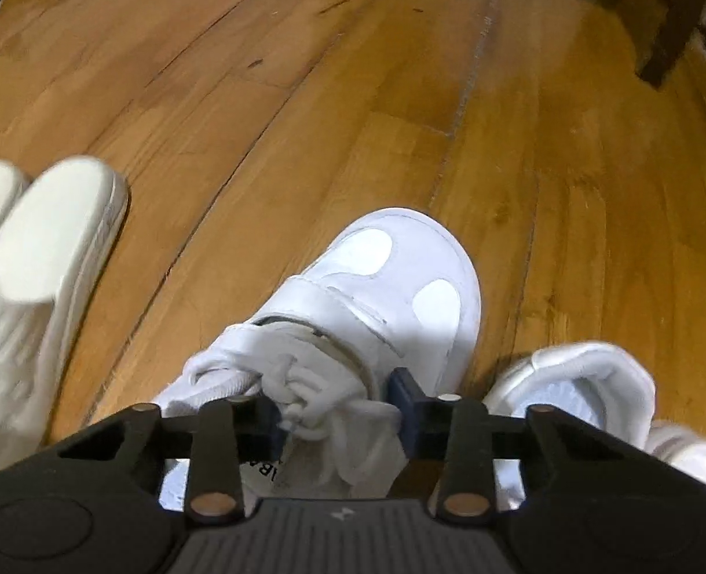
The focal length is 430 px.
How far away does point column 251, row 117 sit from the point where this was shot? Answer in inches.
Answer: 14.6 in.
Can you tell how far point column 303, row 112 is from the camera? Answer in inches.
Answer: 14.9 in.
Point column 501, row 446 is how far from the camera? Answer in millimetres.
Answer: 87 mm.
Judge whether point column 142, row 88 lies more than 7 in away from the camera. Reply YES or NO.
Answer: YES.
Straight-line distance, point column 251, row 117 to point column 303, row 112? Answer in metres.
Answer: 0.049 m.
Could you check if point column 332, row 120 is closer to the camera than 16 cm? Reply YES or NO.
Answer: NO.
